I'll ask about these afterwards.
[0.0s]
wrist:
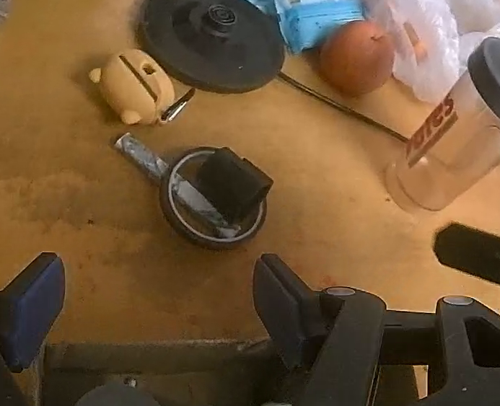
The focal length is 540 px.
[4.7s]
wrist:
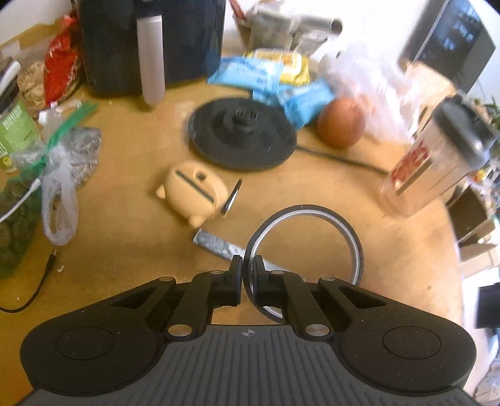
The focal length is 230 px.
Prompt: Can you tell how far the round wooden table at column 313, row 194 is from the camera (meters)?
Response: about 0.291 m

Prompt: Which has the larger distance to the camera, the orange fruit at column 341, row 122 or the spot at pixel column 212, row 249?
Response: the orange fruit at column 341, row 122

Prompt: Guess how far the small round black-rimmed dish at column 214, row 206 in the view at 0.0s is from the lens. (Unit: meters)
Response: about 0.420 m

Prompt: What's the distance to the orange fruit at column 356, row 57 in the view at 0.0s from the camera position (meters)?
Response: about 0.528 m

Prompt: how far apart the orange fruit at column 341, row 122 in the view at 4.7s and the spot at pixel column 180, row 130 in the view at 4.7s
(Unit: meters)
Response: about 0.233 m

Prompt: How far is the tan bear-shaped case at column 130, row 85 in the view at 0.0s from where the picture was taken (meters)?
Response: about 0.412 m

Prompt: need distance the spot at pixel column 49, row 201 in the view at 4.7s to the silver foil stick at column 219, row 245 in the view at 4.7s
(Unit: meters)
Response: about 0.209 m

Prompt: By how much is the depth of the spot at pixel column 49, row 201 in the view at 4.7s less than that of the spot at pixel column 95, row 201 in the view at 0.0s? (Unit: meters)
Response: 0.196 m

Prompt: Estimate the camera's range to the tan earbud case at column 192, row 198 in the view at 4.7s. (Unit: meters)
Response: about 0.217 m

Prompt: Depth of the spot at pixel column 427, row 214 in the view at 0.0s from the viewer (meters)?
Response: about 0.524 m

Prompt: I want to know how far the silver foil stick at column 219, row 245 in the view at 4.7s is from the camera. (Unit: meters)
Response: about 0.226 m

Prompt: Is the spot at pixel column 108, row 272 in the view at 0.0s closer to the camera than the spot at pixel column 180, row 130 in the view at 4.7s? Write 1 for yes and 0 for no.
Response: 0

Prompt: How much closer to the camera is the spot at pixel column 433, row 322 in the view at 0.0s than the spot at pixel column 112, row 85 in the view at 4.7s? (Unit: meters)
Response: 0.199 m

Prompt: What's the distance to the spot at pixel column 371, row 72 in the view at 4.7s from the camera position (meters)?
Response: about 0.295 m

